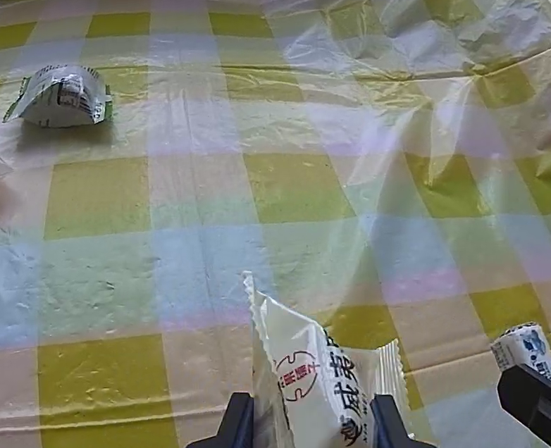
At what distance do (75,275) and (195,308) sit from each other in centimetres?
6.0

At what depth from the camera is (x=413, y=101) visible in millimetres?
340

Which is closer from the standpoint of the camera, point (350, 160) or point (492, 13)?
point (350, 160)

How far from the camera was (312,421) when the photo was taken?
0.082 metres

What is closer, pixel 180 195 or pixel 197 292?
pixel 197 292

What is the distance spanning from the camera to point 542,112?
32.6 centimetres

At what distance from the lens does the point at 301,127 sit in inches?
11.44

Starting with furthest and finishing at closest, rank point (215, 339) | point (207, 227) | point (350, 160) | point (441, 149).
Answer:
point (441, 149), point (350, 160), point (207, 227), point (215, 339)

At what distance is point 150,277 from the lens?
7.63 inches

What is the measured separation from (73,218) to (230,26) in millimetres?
257

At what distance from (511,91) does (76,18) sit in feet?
1.337

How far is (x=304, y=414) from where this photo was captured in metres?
0.083

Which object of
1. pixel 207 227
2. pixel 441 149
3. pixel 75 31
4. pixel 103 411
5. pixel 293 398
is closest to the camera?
pixel 293 398

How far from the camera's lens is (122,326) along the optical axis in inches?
6.92

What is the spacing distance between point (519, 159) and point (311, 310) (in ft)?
0.796

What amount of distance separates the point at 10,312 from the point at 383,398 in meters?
0.164

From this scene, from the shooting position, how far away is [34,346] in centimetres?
16.0

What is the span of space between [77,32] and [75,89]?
0.147 meters

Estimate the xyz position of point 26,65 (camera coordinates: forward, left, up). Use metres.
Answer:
(0.290, 0.198, 0.133)

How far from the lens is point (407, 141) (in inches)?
11.99

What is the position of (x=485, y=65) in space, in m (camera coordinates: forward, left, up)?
(0.366, -0.197, 0.161)

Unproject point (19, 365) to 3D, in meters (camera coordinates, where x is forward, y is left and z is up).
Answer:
(0.153, 0.110, -0.054)

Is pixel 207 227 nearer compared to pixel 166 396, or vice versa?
pixel 166 396
